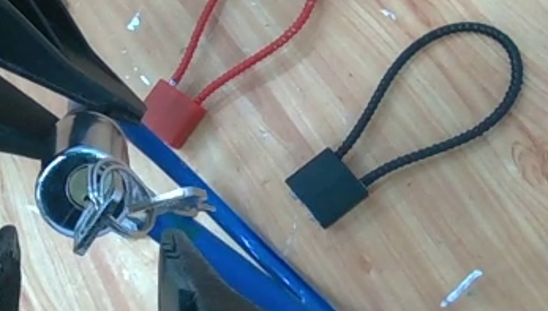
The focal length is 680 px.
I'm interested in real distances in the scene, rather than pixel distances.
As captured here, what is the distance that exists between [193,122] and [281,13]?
0.087 metres

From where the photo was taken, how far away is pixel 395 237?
1.273 ft

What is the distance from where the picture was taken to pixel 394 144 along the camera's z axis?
1.307ft

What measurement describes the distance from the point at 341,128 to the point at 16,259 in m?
0.294

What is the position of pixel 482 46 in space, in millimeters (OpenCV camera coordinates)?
(109, -59, 400)

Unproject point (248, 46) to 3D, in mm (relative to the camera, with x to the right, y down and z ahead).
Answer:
(-17, -67, 428)

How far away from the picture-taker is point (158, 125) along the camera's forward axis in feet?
1.343

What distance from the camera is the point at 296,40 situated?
423mm

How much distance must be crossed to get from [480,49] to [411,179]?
0.260 feet

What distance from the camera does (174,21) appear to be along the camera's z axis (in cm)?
44.2

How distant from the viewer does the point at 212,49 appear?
1.420 feet

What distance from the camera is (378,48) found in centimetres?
41.1

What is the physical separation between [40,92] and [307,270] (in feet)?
0.695

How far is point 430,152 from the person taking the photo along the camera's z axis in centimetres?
38.6

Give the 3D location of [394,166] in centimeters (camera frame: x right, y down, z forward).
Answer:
(6.1, 0.6, 38.8)

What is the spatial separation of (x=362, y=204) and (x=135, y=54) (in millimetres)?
174

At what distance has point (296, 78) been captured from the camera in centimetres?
41.7

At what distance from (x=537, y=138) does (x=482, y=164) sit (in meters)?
0.029
